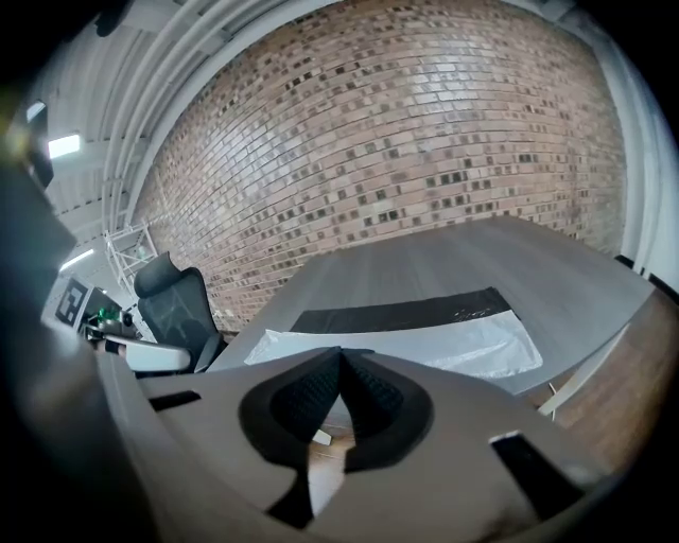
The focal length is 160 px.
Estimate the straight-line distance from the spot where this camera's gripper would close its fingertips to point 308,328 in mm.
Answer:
291

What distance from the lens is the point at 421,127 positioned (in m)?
0.565

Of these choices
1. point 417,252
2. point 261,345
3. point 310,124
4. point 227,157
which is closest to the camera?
point 261,345

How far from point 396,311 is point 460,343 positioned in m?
0.146

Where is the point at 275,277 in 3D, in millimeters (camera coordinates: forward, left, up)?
(1132, 481, -78)

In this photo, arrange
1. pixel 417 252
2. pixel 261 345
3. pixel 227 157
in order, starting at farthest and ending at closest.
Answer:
1. pixel 227 157
2. pixel 417 252
3. pixel 261 345

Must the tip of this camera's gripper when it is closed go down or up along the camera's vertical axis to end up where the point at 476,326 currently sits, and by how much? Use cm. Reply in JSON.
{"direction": "down", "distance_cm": 5.0}

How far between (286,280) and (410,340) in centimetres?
100.5

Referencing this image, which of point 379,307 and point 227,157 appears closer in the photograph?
point 379,307

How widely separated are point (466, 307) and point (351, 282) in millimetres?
330

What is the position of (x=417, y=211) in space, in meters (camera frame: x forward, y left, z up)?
(0.744, -0.391, 0.281)

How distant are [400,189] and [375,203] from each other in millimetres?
145

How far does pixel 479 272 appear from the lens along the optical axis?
1.095 feet

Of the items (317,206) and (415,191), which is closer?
(415,191)

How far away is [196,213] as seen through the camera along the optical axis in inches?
41.88

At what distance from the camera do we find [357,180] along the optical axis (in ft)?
2.451

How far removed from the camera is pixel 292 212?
35.21 inches

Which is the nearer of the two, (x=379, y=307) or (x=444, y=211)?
(x=379, y=307)

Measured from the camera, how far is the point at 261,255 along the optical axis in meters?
1.075

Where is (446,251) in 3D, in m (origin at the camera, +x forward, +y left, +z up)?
(0.489, -0.362, 0.051)

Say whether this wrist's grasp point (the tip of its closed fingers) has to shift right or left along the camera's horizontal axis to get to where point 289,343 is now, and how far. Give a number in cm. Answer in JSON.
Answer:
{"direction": "left", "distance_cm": 11.2}

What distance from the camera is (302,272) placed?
0.774 m

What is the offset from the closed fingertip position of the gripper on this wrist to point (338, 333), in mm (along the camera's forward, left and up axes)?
(219, -4, -89)

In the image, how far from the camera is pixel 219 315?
1.610m

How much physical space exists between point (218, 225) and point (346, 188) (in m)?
1.036

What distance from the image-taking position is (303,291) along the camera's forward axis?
22.41 inches

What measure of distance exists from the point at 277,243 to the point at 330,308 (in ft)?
2.448
